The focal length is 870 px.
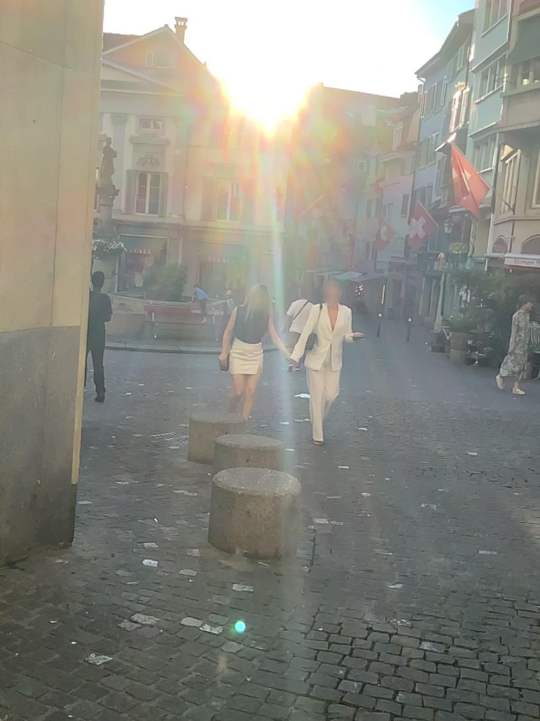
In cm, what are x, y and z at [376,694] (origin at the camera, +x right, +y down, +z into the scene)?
(37, 116, 307)

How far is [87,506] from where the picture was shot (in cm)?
484

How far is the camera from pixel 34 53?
3672 mm

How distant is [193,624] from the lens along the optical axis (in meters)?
3.48

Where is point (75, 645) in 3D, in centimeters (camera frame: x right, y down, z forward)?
(-70, 102, 313)

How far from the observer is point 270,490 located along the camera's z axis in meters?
4.63

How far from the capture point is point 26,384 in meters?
3.99

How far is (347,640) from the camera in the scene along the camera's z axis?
3.52 m

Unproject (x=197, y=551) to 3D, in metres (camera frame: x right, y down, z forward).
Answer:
(-0.36, 0.96, 4.37)

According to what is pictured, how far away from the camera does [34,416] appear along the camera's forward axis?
13.3 feet

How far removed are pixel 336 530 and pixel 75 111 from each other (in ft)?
8.82

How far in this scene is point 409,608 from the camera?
3.94 metres

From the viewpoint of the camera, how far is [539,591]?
4285 mm
